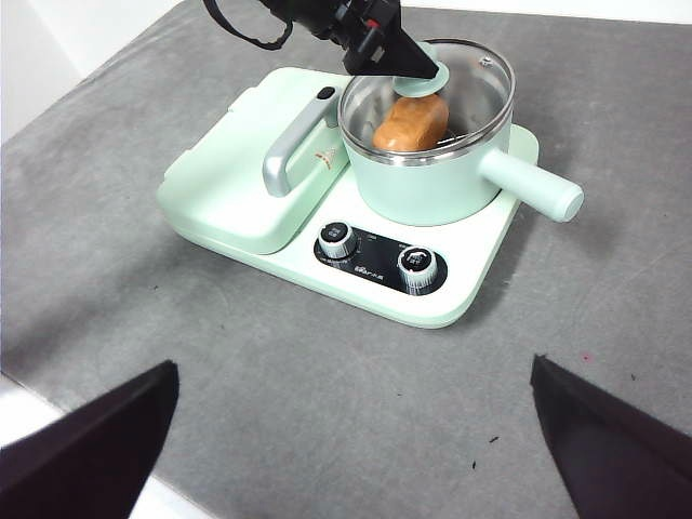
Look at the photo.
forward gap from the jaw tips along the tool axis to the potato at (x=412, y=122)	34 centimeters
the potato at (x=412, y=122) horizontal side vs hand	right
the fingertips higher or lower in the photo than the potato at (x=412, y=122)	lower
